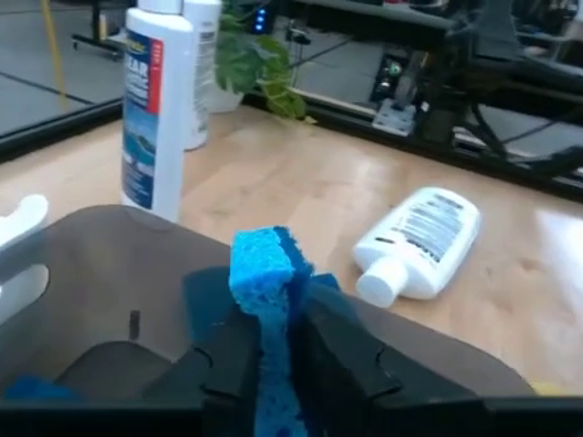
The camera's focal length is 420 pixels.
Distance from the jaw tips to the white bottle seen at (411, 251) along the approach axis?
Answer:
Roughly 0.182 metres.
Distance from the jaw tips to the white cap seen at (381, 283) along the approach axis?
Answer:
Roughly 0.156 metres.
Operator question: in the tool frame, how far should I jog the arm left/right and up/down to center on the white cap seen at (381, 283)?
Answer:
Right: 0.090 metres, then down: 0.071 metres.
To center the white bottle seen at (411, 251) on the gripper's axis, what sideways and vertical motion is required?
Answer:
Right: 0.118 metres, then down: 0.058 metres.
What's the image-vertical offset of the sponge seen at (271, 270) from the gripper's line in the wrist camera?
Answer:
Up: 0.016 metres.
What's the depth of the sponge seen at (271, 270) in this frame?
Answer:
Roughly 0.092 metres.
